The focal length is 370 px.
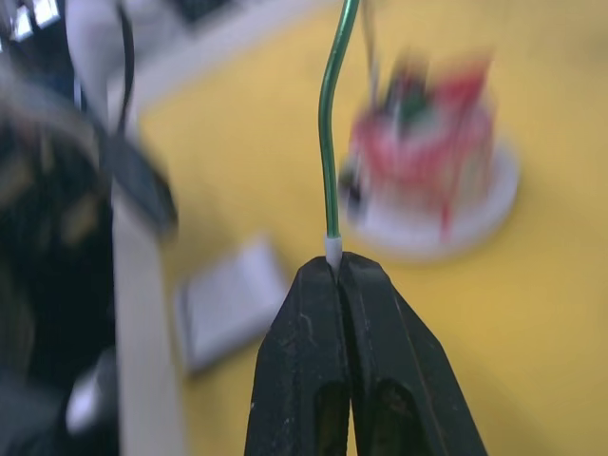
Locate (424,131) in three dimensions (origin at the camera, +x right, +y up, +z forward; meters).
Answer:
(0.064, 0.049, 0.197)

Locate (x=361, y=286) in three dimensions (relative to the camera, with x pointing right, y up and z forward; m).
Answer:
(0.012, -0.012, 0.073)

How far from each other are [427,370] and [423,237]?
17.7 centimetres

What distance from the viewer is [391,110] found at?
0.686 feet

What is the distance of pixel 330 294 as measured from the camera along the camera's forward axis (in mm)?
74

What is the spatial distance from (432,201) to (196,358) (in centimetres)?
17.6

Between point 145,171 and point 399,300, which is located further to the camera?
point 145,171

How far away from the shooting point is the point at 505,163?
0.237 meters

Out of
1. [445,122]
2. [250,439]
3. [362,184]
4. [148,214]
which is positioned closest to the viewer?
[250,439]

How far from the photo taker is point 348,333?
72mm

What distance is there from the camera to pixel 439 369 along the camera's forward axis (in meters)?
0.062

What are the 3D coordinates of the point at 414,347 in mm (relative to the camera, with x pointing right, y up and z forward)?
(19, -21, 64)

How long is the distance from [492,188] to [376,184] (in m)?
0.070

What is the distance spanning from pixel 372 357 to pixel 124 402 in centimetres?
27.9

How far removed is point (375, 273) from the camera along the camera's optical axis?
0.078 m

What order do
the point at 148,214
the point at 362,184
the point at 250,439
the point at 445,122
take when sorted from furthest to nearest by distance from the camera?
the point at 362,184 > the point at 445,122 > the point at 148,214 > the point at 250,439

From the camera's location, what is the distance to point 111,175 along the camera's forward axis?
155mm

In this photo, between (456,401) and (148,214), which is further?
(148,214)

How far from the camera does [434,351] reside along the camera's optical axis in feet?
0.213

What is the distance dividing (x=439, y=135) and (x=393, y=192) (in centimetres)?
4.3

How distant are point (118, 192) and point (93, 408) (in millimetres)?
302

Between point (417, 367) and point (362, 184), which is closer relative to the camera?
point (417, 367)

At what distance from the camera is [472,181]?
21.2 cm
